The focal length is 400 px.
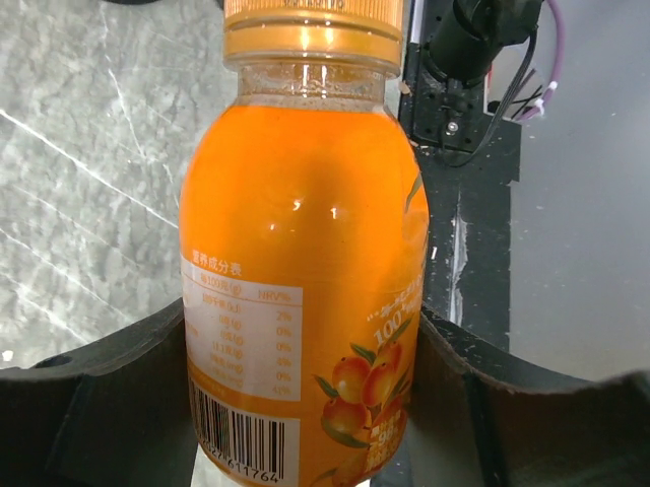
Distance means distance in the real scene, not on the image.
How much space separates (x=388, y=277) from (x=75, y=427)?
6.0 centimetres

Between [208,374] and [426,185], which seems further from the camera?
[426,185]

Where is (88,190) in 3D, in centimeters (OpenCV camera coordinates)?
(-18.7, -4.5, 31.4)

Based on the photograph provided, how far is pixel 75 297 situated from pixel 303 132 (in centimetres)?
28.5

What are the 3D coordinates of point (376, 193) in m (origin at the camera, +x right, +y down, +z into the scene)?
(0.010, -0.011, 0.079)

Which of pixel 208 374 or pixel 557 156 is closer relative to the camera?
pixel 208 374

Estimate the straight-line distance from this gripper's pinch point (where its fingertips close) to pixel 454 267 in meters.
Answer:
0.23

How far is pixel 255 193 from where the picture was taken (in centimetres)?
7.7

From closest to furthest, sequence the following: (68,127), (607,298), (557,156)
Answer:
1. (68,127)
2. (607,298)
3. (557,156)

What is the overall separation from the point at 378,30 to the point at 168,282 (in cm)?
27.1

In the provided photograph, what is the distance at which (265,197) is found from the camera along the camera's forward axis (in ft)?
0.25

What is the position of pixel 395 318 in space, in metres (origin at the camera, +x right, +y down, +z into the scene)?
(0.016, 0.016, 0.086)

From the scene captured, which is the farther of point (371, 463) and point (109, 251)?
point (109, 251)

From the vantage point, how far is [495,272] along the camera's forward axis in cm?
34.7

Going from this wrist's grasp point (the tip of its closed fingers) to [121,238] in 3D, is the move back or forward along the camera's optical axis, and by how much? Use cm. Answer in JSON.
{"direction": "forward", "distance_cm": 15.9}

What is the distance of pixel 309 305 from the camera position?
78mm

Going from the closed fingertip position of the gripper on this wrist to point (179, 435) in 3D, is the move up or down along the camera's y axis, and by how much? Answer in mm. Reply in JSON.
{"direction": "down", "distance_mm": 33}

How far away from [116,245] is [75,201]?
0.05m

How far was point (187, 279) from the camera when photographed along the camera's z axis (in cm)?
8.9

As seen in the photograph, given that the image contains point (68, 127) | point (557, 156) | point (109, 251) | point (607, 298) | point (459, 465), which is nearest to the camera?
point (459, 465)

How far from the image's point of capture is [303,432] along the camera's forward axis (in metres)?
0.08

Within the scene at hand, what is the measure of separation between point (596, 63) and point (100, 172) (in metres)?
0.53

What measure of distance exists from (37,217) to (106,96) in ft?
0.39

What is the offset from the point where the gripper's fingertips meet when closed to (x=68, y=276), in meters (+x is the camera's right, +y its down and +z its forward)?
(-0.184, 0.005, 0.144)

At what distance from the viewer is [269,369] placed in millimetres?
81

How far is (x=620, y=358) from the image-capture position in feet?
1.14

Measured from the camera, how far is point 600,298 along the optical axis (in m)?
0.36
